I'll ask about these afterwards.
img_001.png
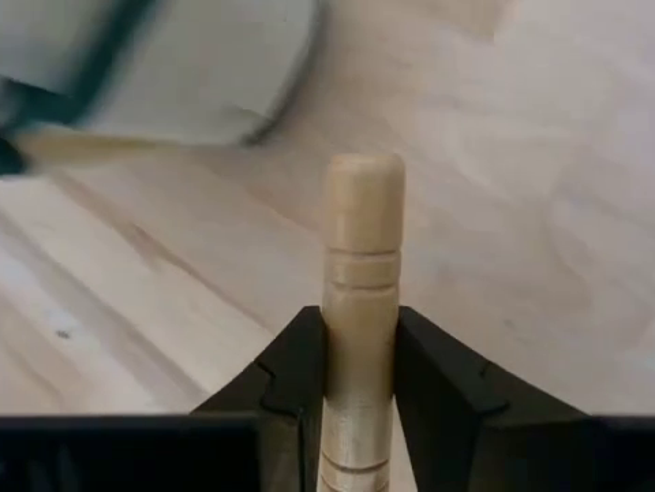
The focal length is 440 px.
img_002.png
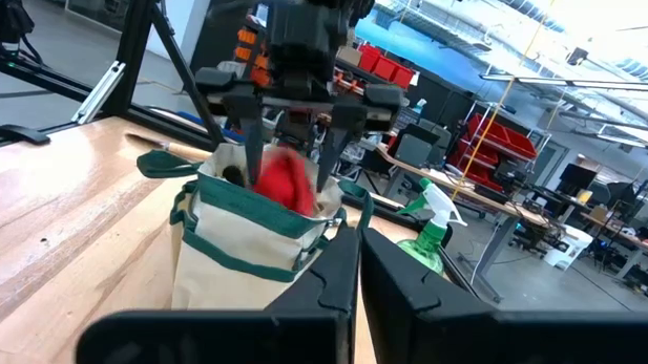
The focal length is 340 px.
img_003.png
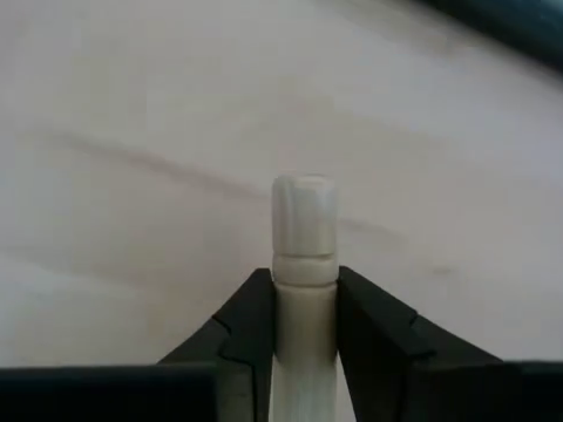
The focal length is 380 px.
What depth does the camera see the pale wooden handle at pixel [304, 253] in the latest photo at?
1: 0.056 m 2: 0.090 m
2
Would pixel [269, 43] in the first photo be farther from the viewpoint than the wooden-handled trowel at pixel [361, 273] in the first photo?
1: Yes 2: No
1
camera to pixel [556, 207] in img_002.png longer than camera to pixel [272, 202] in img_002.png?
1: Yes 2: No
1
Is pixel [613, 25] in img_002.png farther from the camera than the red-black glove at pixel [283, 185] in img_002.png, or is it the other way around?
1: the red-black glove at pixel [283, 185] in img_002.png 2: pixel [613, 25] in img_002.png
2
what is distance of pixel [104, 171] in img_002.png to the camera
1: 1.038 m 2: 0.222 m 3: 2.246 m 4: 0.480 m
4
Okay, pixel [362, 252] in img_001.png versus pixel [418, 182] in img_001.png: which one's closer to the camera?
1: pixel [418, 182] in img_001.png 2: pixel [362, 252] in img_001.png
2
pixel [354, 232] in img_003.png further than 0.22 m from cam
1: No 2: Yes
1
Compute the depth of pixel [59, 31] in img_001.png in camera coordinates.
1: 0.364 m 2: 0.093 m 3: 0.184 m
2
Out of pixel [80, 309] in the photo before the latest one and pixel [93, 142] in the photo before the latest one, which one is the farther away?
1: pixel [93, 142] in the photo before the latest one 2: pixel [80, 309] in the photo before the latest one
1
